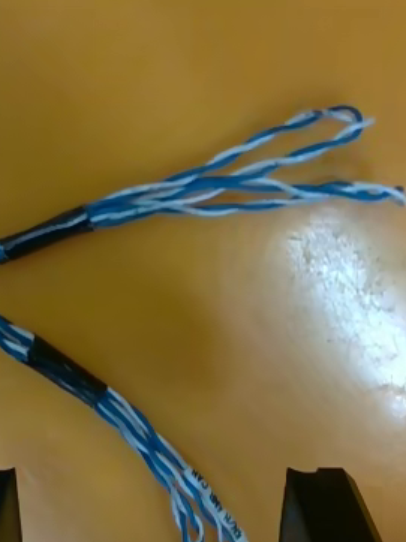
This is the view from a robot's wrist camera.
Determine the distance from the surface at (x=367, y=136) to the surface at (x=41, y=223). I need it in inches. Roughly is fine. Say it as you would aloud. Answer: three inches
Determine the distance from the surface at (x=229, y=405) to the surface at (x=42, y=24). I need it in inches. Roughly is fine. Say it as you would aloud. Answer: four inches
Determine the distance from the surface at (x=328, y=396) to the surface at (x=171, y=69). I need it in inches. Roughly is fine. Say it as you would aloud. Answer: three inches
What distance is the surface at (x=171, y=69) from the camera at (inches)? Roughly is fine. Say it as you would aloud. Answer: four inches
Which has the lower depth value, the surface at (x=289, y=538) or the surface at (x=229, y=405)? Answer: the surface at (x=289, y=538)
